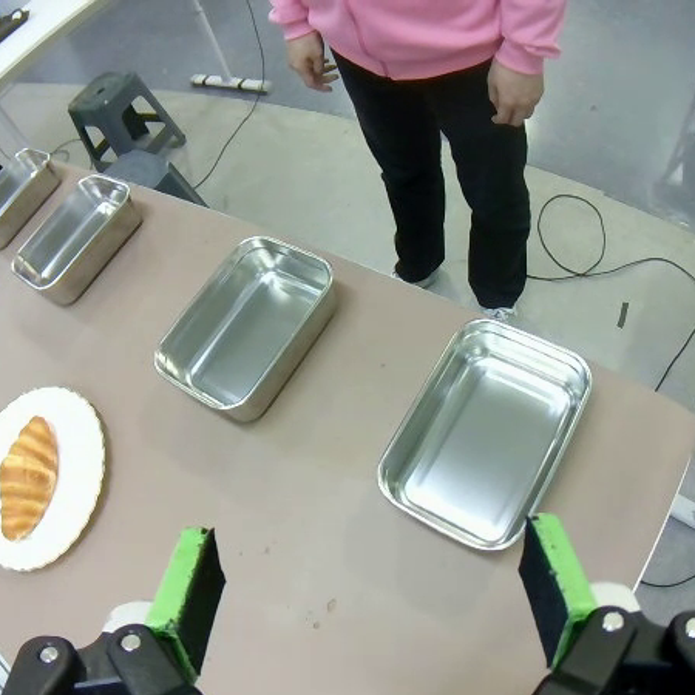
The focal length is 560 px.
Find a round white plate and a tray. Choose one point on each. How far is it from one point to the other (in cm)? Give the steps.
Round white plate: pixel (74, 423), depth ≈ 59.2 cm
Tray: pixel (470, 462), depth ≈ 49.0 cm
Offset in the image plane ≈ 42.4 cm
Depth offset = 59.2 − 49.0 = 10.2 cm
Distance = √(offset in the image plane² + depth offset²) = √(42.4² + 10.2²) = 43.6 cm
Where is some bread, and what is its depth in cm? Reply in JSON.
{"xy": [27, 471], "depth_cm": 54.1}
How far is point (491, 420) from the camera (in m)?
0.50
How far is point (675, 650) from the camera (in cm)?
7.8
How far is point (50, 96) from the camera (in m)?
2.76
